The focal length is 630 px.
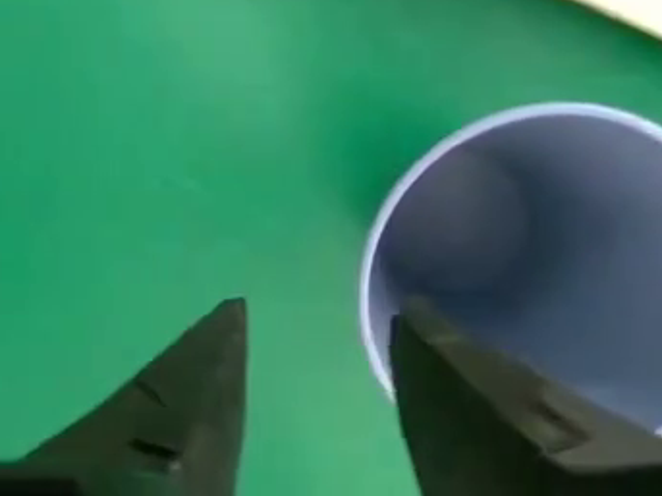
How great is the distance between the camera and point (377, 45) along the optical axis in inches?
8.83

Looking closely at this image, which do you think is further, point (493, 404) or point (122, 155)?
point (122, 155)

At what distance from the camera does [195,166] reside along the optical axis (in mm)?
233

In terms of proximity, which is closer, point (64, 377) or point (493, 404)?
point (493, 404)

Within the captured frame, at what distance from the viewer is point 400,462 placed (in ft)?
0.830

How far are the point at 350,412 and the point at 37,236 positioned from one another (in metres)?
0.140

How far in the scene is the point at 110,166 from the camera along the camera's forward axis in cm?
23.3

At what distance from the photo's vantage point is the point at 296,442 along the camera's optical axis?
0.829ft

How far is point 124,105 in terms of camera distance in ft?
0.752

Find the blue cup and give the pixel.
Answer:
[556, 249]

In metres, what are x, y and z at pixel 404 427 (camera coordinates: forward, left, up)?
(0.100, -0.011, -0.028)

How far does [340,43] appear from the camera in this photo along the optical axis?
224mm

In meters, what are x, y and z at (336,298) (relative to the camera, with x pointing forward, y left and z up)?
(0.242, -0.002, -0.019)

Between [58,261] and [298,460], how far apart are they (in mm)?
123

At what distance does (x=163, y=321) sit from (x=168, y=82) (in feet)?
0.301

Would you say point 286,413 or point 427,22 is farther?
point 286,413

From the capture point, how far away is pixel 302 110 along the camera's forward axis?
0.229 metres

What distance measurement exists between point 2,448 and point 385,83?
0.212 meters
